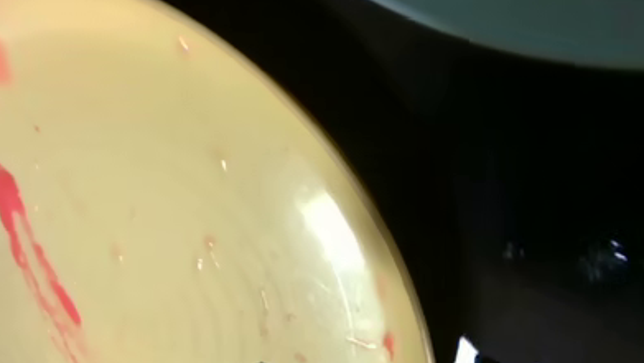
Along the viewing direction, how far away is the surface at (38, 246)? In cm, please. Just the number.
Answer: 15.9
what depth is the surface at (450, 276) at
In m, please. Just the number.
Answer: 0.118
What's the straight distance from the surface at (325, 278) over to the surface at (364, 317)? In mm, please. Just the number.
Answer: 14
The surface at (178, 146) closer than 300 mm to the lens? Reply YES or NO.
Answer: YES.
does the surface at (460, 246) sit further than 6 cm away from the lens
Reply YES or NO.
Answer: YES.
